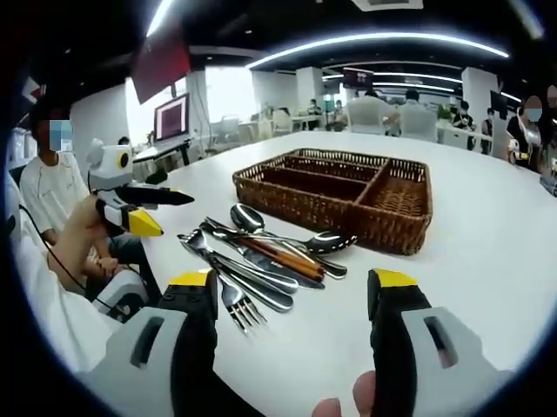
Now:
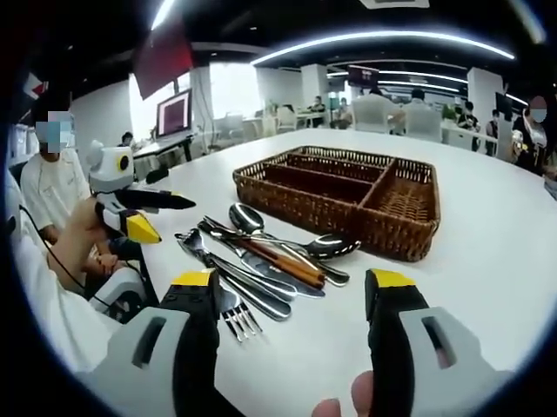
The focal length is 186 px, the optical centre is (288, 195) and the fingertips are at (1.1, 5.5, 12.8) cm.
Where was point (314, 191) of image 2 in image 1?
[312, 191]
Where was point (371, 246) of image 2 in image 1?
[367, 240]
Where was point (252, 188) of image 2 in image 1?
[252, 189]
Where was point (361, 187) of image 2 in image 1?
[357, 186]
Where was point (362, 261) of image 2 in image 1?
[358, 255]
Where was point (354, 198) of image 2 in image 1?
[350, 197]
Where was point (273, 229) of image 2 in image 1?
[274, 227]
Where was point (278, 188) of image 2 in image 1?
[277, 189]
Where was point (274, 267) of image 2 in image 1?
[275, 262]
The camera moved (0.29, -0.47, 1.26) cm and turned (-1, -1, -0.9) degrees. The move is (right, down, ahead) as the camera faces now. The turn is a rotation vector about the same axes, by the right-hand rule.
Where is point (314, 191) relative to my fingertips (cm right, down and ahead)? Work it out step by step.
Match in image 1: (312, 191)
Lens distortion: small
Corrected for the turn = (312, 191) rotated by (1, 1, 0.9) degrees = (315, 188)
Disparity in y = 188 - 191 = -3 px, too small to triangulate
Estimated depth ≈ 32.9 cm
Right of the camera = (x - centre x) * depth / focal length = (314 - 288) * 32.9 / 186 = 4.6 cm
Down from the camera = (y - centre y) * depth / focal length = (191 - 195) * 32.9 / 186 = -0.7 cm
Offset = (right, down, depth) - fingertips = (4.6, -0.7, 32.9) - (1.1, 5.5, 12.8) = (3.5, -6.2, 20.1) cm
Between the fingers? no
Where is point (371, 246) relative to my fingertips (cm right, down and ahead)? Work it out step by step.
Match in image 1: (367, 240)
Lens distortion: small
Corrected for the turn = (367, 240) rotated by (1, 1, 0.9) degrees = (370, 238)
Disparity in y = 238 - 246 = -8 px, too small to triangulate
Estimated depth ≈ 19.5 cm
Right of the camera ≈ 9.7 cm
Down from the camera ≈ 5.9 cm
Offset = (right, down, depth) - fingertips = (9.7, 5.9, 19.5) - (1.1, 5.5, 12.8) = (8.6, 0.4, 6.7) cm
Between the fingers? no
